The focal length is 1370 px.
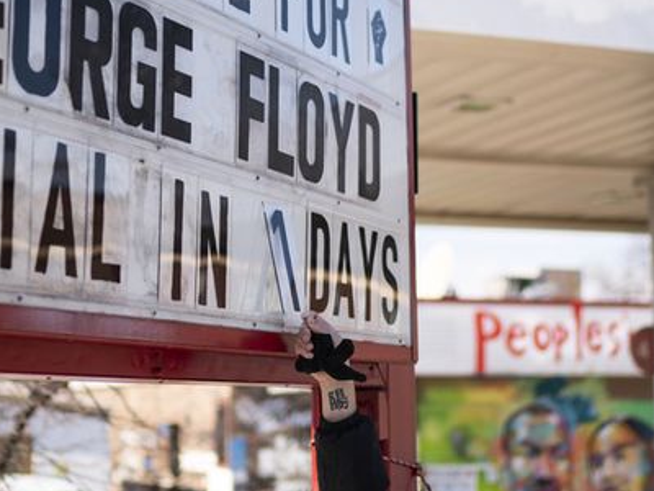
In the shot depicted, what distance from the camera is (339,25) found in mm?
4495

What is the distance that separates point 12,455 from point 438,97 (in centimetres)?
476

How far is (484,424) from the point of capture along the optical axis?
2996 centimetres

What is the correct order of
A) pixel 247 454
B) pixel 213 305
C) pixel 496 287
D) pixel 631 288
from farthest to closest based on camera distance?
pixel 631 288 > pixel 496 287 > pixel 247 454 > pixel 213 305

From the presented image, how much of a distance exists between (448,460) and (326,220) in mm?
25858

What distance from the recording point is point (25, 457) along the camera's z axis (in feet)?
28.1

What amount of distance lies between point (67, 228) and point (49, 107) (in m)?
0.27

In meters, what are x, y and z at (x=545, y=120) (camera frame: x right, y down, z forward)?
(1.94, -1.11, 12.08)

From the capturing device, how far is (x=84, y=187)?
3.15 m

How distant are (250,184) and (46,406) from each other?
497 cm

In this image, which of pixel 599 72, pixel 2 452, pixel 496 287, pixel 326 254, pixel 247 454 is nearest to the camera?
pixel 326 254

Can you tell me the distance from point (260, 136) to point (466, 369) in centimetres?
2568

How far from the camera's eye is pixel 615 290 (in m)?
72.8

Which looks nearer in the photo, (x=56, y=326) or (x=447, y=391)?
(x=56, y=326)

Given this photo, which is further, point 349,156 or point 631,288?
point 631,288

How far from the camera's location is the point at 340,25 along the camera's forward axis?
4506 millimetres

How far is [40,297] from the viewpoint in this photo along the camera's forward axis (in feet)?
9.74

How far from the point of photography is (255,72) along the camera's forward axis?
12.9 feet

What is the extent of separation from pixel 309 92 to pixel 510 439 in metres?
26.7

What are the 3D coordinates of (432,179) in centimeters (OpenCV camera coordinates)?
(121, -76, 1568)

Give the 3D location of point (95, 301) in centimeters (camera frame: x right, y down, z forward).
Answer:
(-53, 13, 316)

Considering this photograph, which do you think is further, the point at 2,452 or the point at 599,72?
the point at 599,72

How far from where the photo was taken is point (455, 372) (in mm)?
29151
